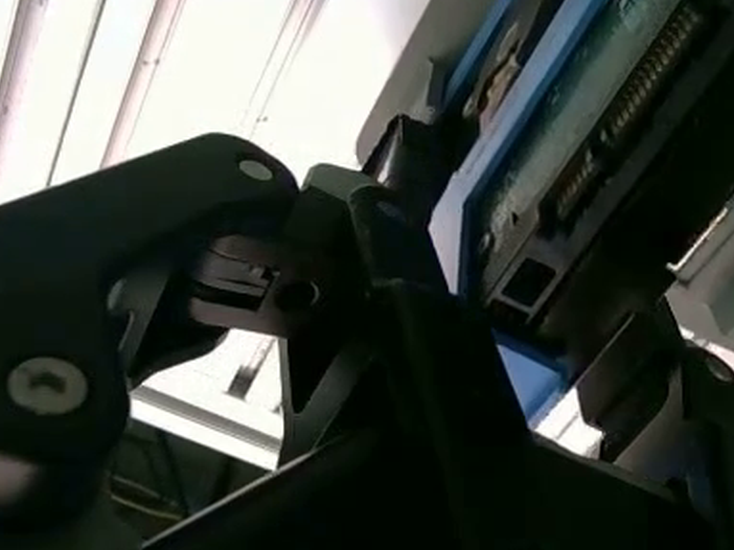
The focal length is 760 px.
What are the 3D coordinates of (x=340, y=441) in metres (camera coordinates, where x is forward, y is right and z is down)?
(0.082, -0.003, 0.018)

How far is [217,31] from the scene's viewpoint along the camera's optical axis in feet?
0.853

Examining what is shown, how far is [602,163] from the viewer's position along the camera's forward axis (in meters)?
0.104

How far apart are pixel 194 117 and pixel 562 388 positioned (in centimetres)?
19.9

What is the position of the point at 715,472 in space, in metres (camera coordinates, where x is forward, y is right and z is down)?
(0.086, 0.041, 0.024)

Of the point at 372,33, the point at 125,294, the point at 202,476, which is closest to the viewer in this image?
the point at 125,294

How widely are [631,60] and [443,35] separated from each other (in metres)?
0.149

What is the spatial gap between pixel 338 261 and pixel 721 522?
2.28 inches

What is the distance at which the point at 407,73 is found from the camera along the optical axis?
254 mm

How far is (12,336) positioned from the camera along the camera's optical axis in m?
0.071

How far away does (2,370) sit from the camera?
2.66 inches

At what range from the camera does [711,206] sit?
10.5cm

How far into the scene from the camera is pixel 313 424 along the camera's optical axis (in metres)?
0.097

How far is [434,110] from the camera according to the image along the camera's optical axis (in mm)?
231

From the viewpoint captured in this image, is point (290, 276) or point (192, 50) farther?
point (192, 50)

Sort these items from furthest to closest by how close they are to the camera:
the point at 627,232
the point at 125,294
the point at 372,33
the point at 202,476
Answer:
the point at 202,476 → the point at 372,33 → the point at 627,232 → the point at 125,294

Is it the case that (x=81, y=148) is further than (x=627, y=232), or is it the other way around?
(x=81, y=148)

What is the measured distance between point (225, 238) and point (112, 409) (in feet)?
0.113

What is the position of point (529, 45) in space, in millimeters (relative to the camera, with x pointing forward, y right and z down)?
(171, 38, -53)

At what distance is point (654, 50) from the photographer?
98 mm

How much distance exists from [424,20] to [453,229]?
0.423 ft

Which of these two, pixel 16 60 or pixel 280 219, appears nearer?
pixel 280 219

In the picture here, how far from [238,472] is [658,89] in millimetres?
1381
